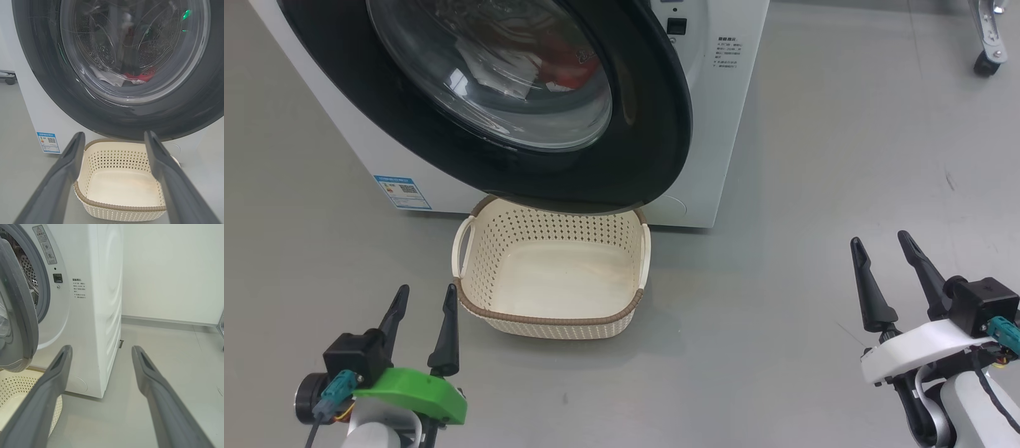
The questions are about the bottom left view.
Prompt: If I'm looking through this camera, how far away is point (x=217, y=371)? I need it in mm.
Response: Approx. 637 millimeters.

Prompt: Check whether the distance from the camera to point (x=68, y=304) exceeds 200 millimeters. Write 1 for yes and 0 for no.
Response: 1

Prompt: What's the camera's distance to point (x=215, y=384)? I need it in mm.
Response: Approx. 587 millimeters.

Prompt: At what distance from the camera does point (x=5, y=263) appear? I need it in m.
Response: Approx. 0.180 meters.

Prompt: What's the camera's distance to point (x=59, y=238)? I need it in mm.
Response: Approx. 261 millimeters.

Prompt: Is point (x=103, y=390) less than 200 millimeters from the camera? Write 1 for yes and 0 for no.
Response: 0

